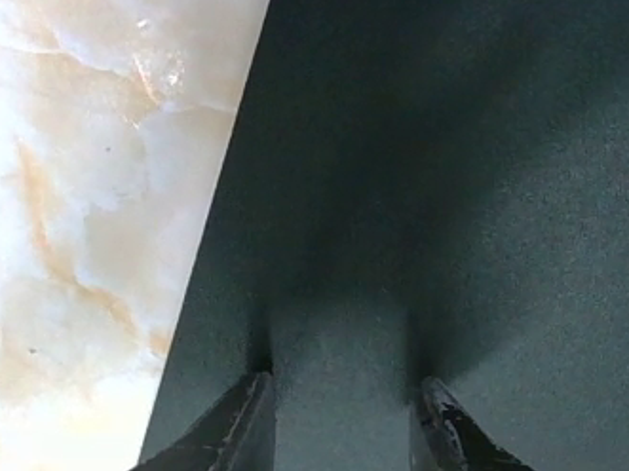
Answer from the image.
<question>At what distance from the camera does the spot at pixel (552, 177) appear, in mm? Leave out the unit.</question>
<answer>132</answer>
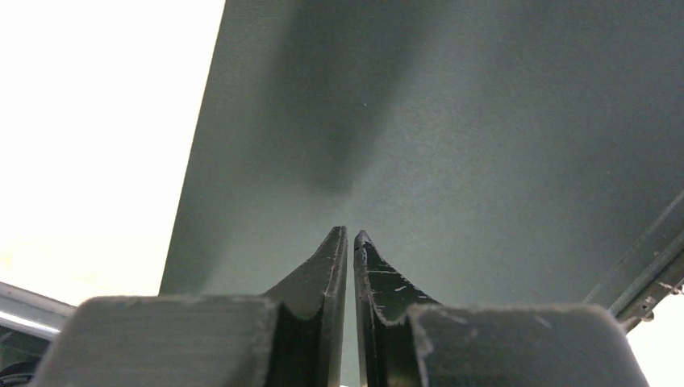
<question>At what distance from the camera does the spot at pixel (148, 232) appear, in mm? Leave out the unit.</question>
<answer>177</answer>
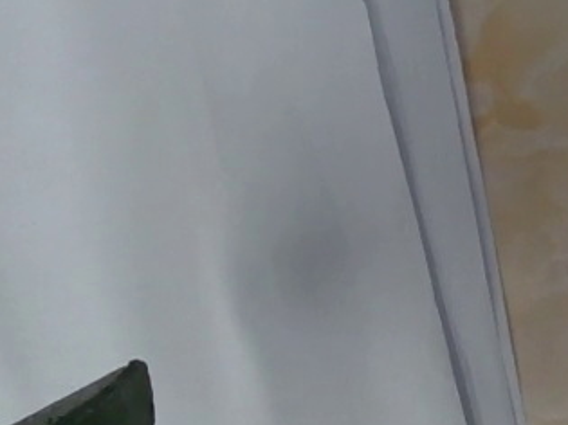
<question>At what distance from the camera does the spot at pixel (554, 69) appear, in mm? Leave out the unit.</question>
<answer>138</answer>
